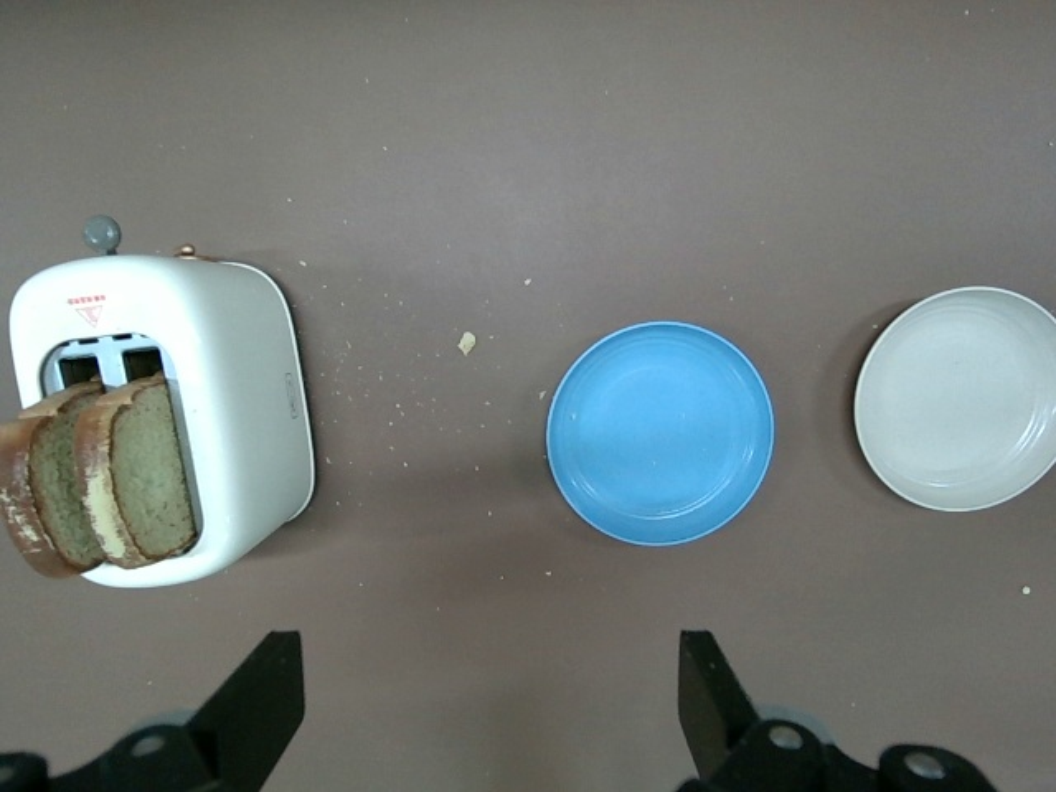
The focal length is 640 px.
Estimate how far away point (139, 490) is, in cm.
37.1
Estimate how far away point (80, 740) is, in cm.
61.7
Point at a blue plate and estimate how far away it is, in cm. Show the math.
Location: (662, 413)
Edge pixels: (548, 433), (773, 433)
Size in the image = 773 - 548 = 225 px
Actual size: about 19.5 cm
Distance from the camera = focal length * actual size / size in the image = 640 * 19.5 / 225 = 55.5 cm
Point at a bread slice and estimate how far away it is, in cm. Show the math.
Location: (126, 446)
Edge pixels: (114, 389), (149, 564)
Size in the image = sqrt((149 - 114)^2 + (564 - 389)^2) = 178 px
Actual size: about 10.5 cm
Distance from the camera = focal length * actual size / size in the image = 640 * 10.5 / 178 = 37.8 cm
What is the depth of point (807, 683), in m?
0.614
